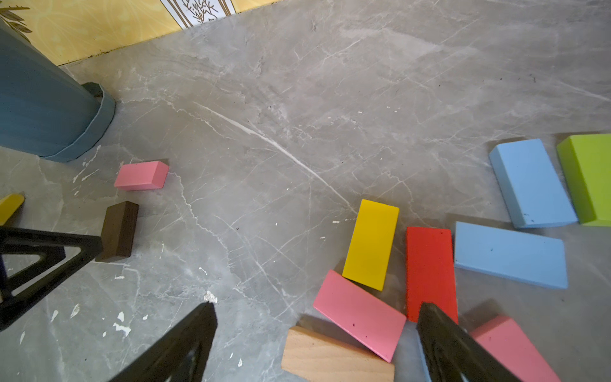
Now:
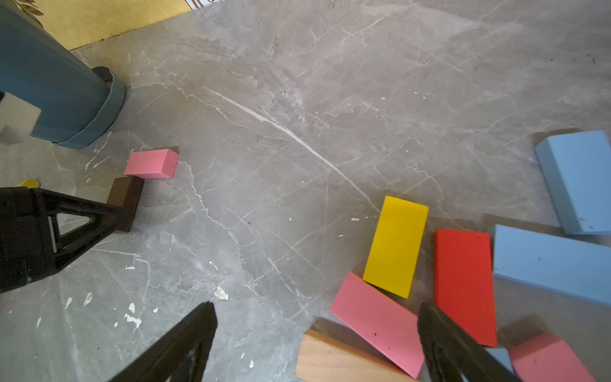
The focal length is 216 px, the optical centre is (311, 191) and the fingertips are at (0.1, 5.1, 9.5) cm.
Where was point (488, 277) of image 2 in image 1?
[450, 268]
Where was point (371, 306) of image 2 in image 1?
[349, 299]
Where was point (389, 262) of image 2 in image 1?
[365, 259]
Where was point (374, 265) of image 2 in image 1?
[352, 262]
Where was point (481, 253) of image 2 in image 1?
[444, 247]
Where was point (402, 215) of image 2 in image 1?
[376, 216]
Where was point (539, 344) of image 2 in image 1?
[493, 324]
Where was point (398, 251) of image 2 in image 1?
[373, 248]
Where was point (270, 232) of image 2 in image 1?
[257, 236]
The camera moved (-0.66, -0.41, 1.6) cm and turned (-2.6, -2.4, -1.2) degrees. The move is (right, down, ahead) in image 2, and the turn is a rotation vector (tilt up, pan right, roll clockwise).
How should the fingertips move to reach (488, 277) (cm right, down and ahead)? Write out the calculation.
Match in image 1: (450, 268)
Lens distortion: small
Without the rotation = (450, 268) rotated by (2.6, 2.4, 1.2) degrees = (459, 262)
Shift in x = 459 - 488 = -29 px
Pixels from centre = 459 - 311 = 148 px
Depth = (focal length * move right - pixels from centre * move ahead) / shift = (216 * (-0.66) - 148 * 1.6) / (-29) = (-142.56 - 236.8) / (-29) = -379.36 / (-29) = 13.1 cm
Right of the camera: about 10.7 cm
Down from the camera: about 4.9 cm
From the fingertips = (right, down, depth) - fingertips = (10.7, 4.9, 13.1) - (0.1, 5.1, 9.5) = (10.6, -0.2, 3.6) cm
Is that point where the fingertips would close? no
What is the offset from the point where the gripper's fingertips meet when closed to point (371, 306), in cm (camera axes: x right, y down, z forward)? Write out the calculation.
Match in image 1: (349, 299)
Lens distortion: small
Without the rotation = (349, 299) rotated by (2.6, 2.4, 1.2) degrees = (355, 289)
Shift in y = 289 - 306 = -17 px
Pixels from centre = 289 - 191 = 98 px
Depth = (focal length * move down - pixels from centre * move ahead) / shift = (216 * (-0.41) - 98 * 1.6) / (-17) = (-88.56 - 156.8) / (-17) = -245.36 / (-17) = 14.4 cm
Right of the camera: about 4.0 cm
Down from the camera: about 7.2 cm
From the fingertips = (right, down, depth) - fingertips = (4.0, 7.2, 14.4) - (0.1, 5.1, 9.5) = (3.9, 2.1, 4.9) cm
Is that point where the fingertips would close? no
